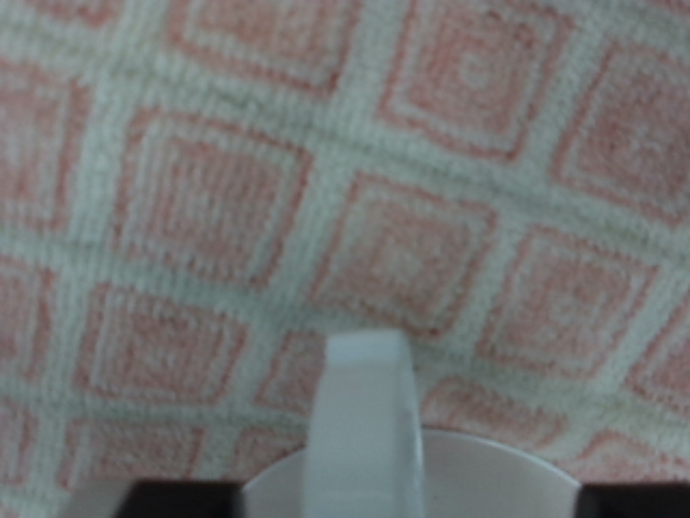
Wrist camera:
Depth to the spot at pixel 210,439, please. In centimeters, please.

Roughly 9.4 centimetres.

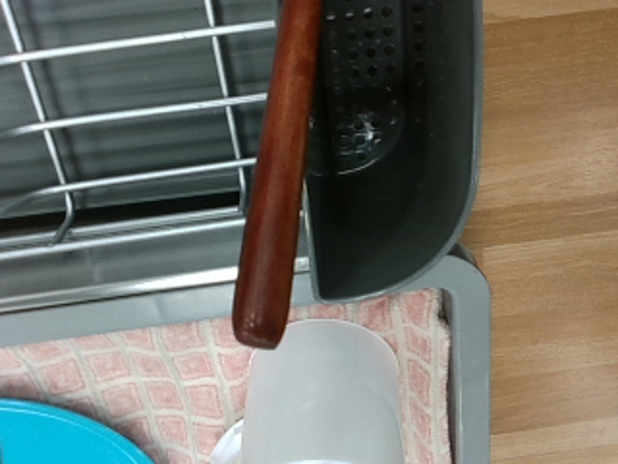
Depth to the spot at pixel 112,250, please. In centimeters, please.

Roughly 25.8 centimetres.

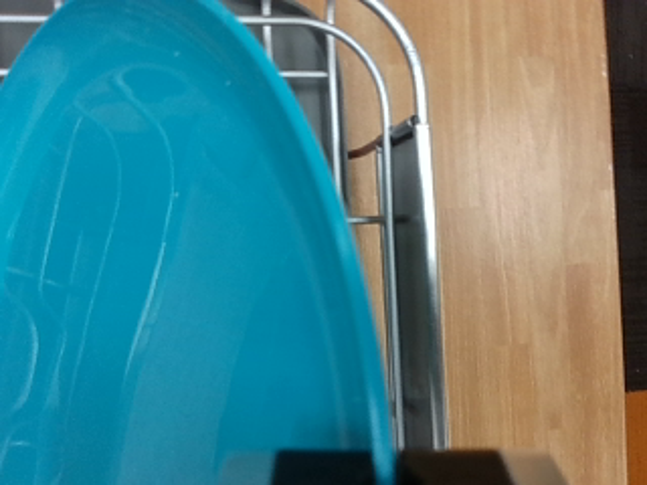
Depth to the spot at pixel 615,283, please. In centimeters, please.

Roughly 39.3 centimetres.

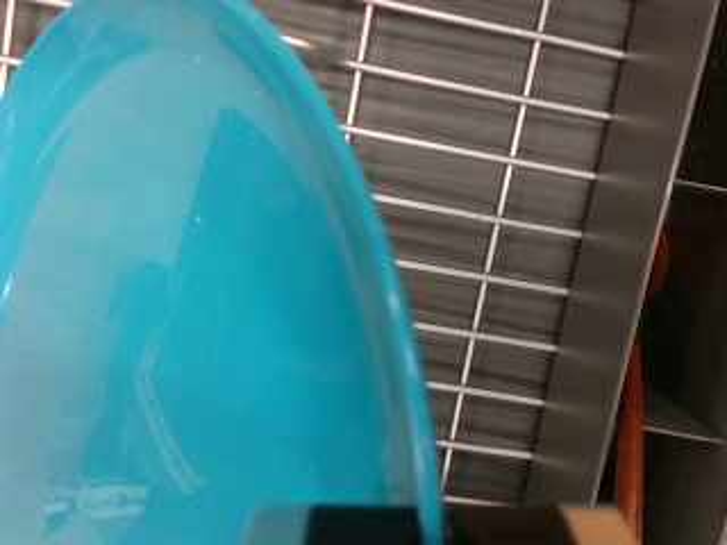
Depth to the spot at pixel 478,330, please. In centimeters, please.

Roughly 37.3 centimetres.

